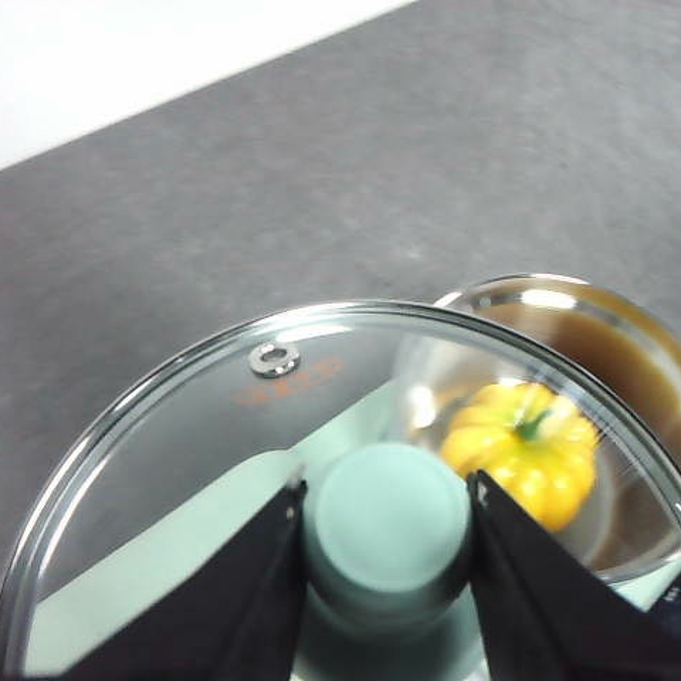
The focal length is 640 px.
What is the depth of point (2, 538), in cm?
37.7
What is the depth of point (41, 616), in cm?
13.7
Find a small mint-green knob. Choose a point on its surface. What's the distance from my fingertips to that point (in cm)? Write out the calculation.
Where the fingertips would meet: pixel (393, 495), depth: about 12.3 cm
Small mint-green knob: pixel (388, 510), depth: about 10.8 cm
Forward = object depth - fingertip depth = 10.8 - 12.3 = -1.5 cm
Right of the fingertips: about -0.1 cm
Down from the fingertips: about -0.1 cm
Straight-line distance = sqrt(forward^2 + right^2 + down^2) = sqrt((-1.5)^2 + (-0.1)^2 + (-0.1)^2) = 1.5 cm
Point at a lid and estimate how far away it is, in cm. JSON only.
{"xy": [338, 393], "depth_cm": 17.4}
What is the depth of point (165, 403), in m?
0.162
